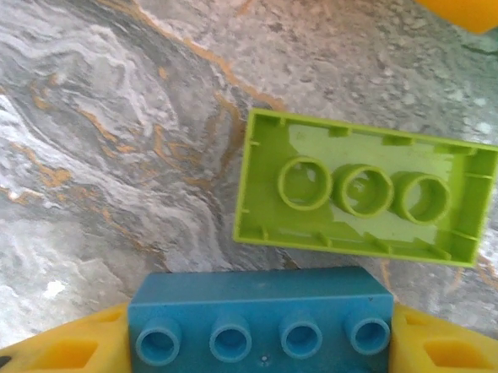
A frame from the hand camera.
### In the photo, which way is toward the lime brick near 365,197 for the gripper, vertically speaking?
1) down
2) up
2)

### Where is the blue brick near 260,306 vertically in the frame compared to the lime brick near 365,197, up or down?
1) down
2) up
1)

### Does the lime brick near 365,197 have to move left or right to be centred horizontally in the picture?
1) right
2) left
2)

